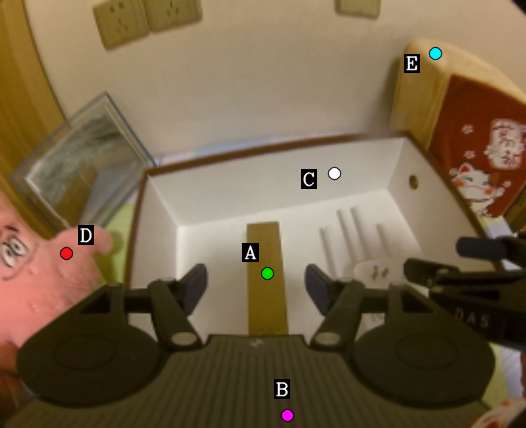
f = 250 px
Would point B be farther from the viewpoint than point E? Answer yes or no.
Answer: no
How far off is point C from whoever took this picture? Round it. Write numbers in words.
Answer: thirty-one centimetres
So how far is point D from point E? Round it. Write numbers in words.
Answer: fifty-three centimetres
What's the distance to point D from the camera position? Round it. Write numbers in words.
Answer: twenty-one centimetres
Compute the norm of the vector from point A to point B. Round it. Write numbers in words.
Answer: nineteen centimetres
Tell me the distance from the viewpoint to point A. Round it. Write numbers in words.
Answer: twenty-three centimetres
